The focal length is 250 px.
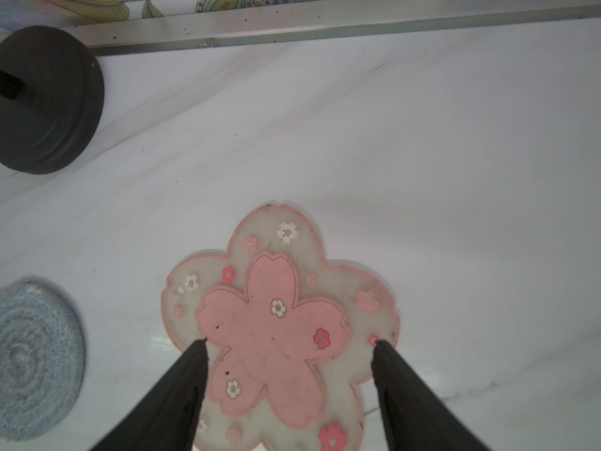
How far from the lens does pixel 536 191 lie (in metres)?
0.149

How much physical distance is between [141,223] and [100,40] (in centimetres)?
17.0

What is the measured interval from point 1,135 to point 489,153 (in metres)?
0.347

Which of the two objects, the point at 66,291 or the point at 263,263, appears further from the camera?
the point at 66,291

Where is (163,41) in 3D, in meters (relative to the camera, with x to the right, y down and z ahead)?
(-0.116, -0.145, 0.200)

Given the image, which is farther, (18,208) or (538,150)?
(18,208)

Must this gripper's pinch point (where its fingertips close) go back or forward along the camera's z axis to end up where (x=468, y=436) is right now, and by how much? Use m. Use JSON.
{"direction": "back", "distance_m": 0.036}

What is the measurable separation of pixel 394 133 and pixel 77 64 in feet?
0.774

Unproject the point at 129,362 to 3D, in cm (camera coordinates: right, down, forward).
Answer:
(-12.2, 9.1, 17.8)

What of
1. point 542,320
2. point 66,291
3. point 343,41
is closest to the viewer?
point 542,320

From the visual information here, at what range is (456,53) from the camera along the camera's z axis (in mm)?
157

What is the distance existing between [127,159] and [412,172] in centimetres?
20.5

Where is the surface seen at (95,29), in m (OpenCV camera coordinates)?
(-0.187, -0.167, 0.213)

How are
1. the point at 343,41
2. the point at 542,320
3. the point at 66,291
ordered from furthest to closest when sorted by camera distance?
the point at 66,291
the point at 343,41
the point at 542,320

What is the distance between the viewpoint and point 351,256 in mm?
161

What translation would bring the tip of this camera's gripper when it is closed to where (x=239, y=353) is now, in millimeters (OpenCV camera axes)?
(-34, 32, 70)

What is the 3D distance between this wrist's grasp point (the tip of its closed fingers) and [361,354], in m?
0.079

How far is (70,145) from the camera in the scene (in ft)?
0.597

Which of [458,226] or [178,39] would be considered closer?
[458,226]

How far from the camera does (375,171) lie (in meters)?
0.161

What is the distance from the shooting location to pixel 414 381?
7.5cm

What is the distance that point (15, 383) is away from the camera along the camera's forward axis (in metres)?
0.184

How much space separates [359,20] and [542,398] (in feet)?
0.782

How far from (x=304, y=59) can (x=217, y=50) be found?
0.219 feet

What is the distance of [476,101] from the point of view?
0.155 m

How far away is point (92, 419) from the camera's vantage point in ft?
0.592

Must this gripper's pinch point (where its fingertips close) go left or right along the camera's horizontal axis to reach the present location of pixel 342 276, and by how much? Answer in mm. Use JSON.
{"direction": "right", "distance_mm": 32}
